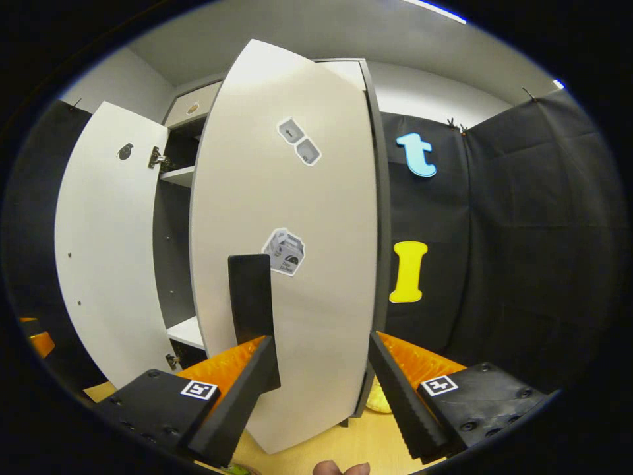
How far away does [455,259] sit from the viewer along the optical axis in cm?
86.3

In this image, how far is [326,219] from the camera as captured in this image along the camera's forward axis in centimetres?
28.3

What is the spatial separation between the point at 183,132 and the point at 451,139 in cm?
121.7

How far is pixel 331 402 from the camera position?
0.308 m

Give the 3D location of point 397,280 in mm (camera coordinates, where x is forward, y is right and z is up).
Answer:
(889, 367, -220)

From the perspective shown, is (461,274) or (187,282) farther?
(461,274)

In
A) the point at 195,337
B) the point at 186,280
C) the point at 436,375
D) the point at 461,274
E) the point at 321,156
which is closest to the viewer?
the point at 436,375

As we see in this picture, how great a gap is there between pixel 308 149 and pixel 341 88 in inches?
6.92

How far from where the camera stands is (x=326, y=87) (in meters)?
0.278

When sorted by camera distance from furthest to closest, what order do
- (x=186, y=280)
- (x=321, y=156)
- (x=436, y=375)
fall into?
1. (x=186, y=280)
2. (x=321, y=156)
3. (x=436, y=375)

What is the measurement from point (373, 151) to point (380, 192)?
0.264 feet

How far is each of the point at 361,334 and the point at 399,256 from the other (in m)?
0.658

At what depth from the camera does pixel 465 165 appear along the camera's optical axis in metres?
0.855

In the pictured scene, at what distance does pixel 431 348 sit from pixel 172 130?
148.3cm

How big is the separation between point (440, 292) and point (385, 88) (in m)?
1.354

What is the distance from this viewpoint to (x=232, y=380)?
7.7 centimetres

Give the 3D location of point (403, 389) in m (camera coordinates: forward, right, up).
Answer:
(0.064, 0.039, -0.076)

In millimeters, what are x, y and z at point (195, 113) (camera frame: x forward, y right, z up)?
(361, -289, 341)

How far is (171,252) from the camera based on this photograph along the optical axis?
17.96 inches

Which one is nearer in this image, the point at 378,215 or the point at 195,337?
the point at 378,215

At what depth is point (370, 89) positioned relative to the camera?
1.014ft

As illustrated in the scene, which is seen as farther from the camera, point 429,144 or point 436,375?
point 429,144

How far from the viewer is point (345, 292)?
0.976 ft
